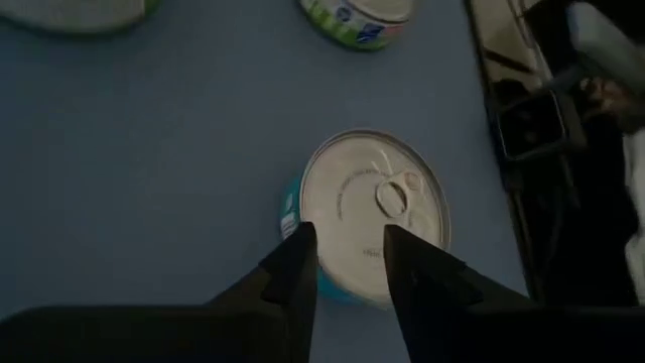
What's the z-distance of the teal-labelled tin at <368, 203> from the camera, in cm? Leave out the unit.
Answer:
16.3
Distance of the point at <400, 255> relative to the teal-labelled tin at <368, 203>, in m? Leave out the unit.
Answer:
0.074
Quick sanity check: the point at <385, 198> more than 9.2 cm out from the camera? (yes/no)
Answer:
Yes
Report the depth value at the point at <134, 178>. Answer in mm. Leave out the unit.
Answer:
147
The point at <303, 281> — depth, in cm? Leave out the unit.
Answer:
8.3
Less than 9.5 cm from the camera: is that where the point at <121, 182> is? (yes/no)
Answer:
No
